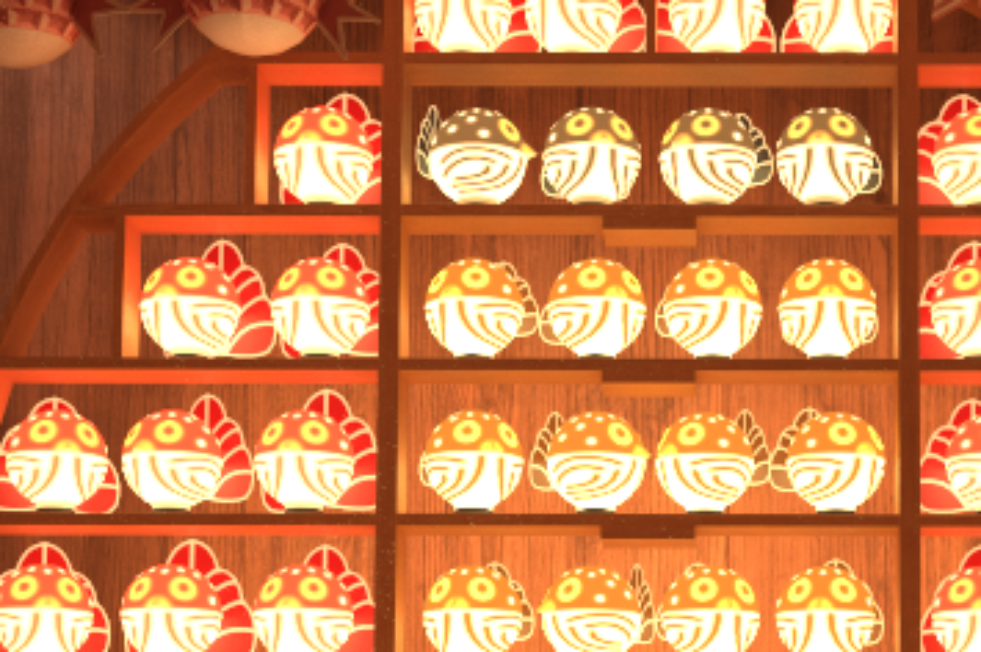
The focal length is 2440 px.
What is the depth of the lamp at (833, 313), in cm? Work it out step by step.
Opposite edges: (777, 307), (877, 307)
Physical size ≈ 14.2 cm
Size in the image = 877 − 777 = 100 px
Depth = focal length × physical size / size in the image = 2440 × 14.2 / 100 = 346.5 cm
